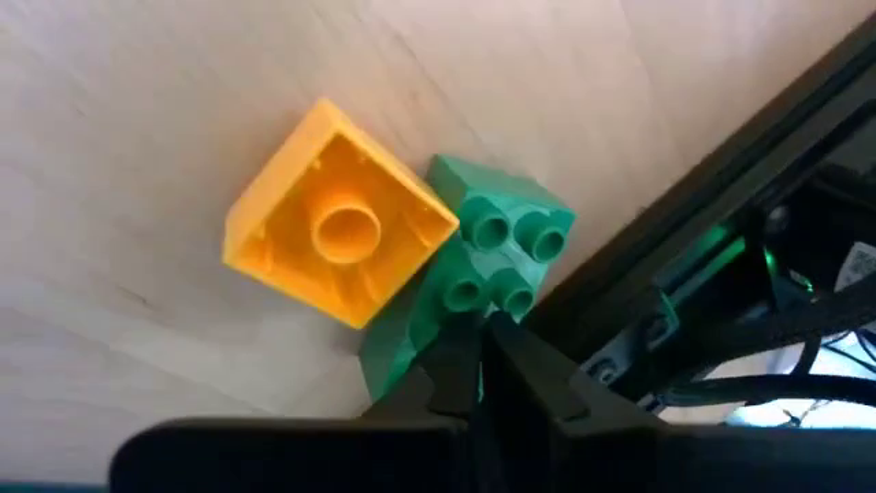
Estimate the width of the small yellow square block at [338, 221]: is it above 2.5cm?
Answer: yep
In the picture, would the green block at [482, 275] be moved right or left to get to the small yellow square block at [338, 221]?
Answer: left
